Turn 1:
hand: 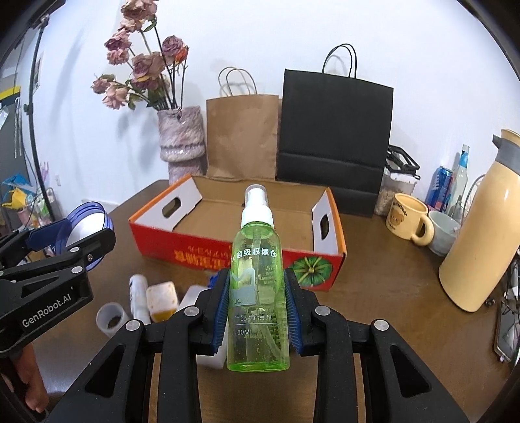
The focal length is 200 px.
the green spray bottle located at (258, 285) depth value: 9.4 cm
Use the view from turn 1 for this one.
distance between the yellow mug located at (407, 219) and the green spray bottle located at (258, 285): 41.0 cm
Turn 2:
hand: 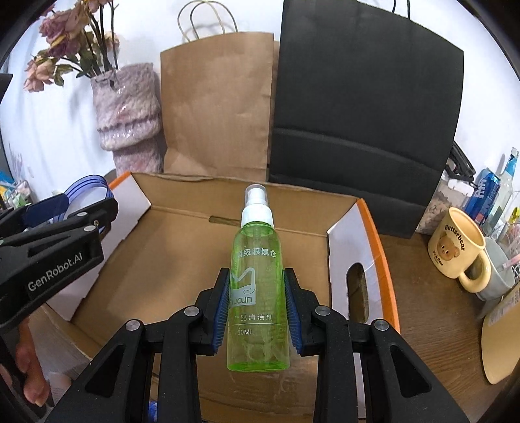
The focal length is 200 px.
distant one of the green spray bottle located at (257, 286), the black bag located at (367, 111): the black bag
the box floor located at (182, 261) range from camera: 21.9 cm
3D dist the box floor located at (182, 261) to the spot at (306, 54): 27.7 cm
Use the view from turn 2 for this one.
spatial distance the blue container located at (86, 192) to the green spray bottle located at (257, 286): 17.0 cm
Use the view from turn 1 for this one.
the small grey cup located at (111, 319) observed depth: 19.2 cm
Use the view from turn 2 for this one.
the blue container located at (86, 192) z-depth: 13.1 cm
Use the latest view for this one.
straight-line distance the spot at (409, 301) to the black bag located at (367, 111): 23.3 cm
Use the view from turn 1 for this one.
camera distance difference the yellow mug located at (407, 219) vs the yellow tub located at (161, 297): 13.7 cm
